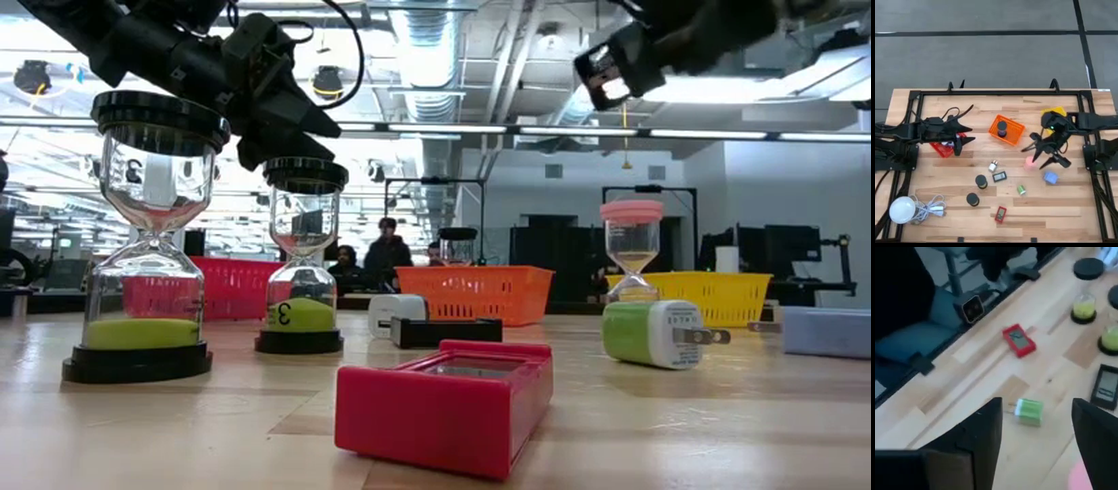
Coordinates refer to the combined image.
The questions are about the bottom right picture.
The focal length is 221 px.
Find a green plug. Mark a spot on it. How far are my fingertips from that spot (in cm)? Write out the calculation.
Where the fingertips would meet: at (1038, 407), depth ≈ 10.9 cm
Green plug: at (1029, 411), depth ≈ 28.5 cm
Forward = object depth − fingertip depth = 28.5 − 10.9 = 17.6 cm
Right of the fingertips ≈ 0.5 cm
Down from the fingertips ≈ 3.5 cm
Total distance = √(forward² + right² + down²) = √(17.6² + 0.5² + 3.5²) = 18.0 cm
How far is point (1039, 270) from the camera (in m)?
0.504
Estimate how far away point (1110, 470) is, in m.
0.071
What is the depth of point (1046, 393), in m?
0.328
